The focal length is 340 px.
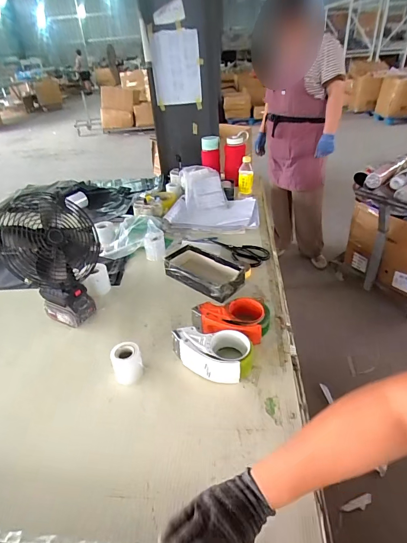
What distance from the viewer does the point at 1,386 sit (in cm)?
66.5

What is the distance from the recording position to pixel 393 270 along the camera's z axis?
1735 mm

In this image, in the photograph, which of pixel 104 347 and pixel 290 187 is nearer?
pixel 104 347

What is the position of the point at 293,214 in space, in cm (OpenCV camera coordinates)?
(60.2, -38.4, 225.5)

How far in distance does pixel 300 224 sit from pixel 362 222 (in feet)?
1.871

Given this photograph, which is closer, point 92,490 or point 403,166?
point 92,490

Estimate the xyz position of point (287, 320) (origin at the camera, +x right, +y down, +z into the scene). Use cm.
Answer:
(19.5, 11.5, 78.5)

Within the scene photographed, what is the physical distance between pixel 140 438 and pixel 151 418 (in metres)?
0.038

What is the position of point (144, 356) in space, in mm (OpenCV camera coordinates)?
(-126, 181, 716)

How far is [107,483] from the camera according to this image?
0.509m

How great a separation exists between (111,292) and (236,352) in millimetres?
380

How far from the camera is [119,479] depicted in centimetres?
51.2

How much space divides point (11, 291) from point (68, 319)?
0.214 m

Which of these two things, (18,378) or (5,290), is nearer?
(18,378)

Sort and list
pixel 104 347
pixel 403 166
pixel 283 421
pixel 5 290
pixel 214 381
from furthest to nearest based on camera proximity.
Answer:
pixel 403 166, pixel 5 290, pixel 104 347, pixel 214 381, pixel 283 421

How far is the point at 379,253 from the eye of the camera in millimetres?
1744

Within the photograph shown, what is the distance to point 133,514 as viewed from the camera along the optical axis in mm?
475

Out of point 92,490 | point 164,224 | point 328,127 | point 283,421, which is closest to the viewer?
point 92,490

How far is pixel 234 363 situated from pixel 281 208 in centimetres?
173.3

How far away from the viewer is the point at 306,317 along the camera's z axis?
6.723 feet

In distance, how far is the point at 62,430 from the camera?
58.3 cm

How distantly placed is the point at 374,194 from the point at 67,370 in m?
1.535

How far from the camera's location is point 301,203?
2208 millimetres
